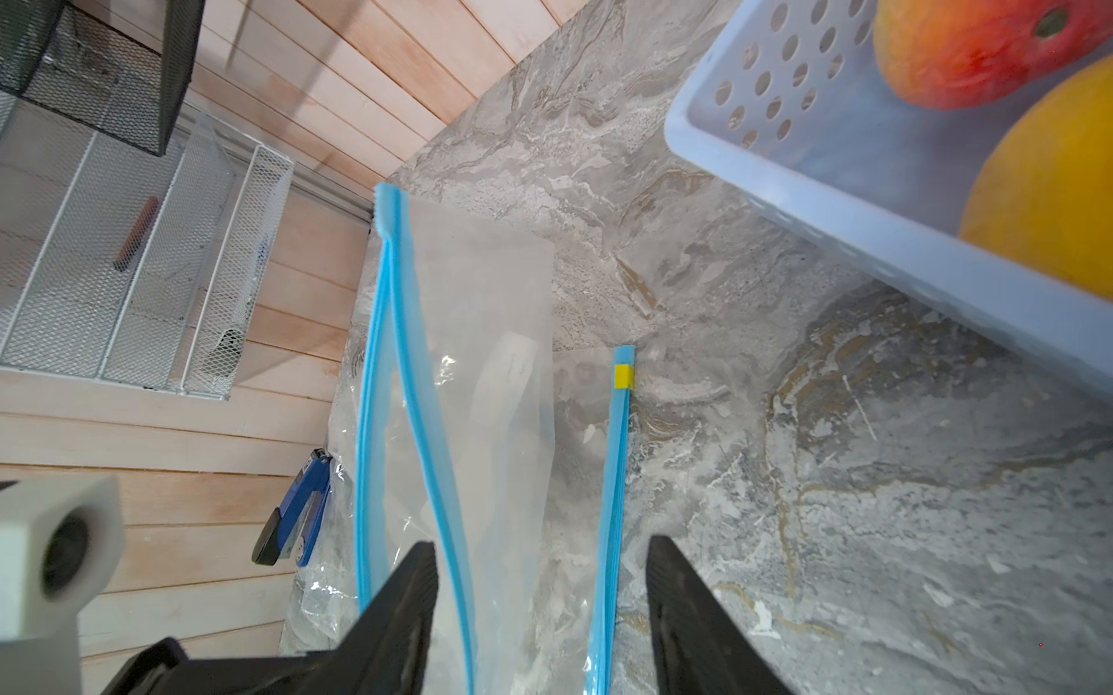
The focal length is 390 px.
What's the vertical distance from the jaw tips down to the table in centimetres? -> About 13.3 centimetres.
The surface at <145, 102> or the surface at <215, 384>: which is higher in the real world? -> The surface at <145, 102>.
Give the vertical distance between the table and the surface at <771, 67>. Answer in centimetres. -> About 5.3 centimetres.
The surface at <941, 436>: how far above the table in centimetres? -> About 0.0 centimetres.
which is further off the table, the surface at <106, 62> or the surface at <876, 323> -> The surface at <106, 62>.
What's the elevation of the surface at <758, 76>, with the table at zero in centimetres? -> About 5.6 centimetres.
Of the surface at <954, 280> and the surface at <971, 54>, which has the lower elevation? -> The surface at <971, 54>.
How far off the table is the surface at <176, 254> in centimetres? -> About 22.0 centimetres.
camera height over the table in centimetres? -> About 21.1 centimetres.
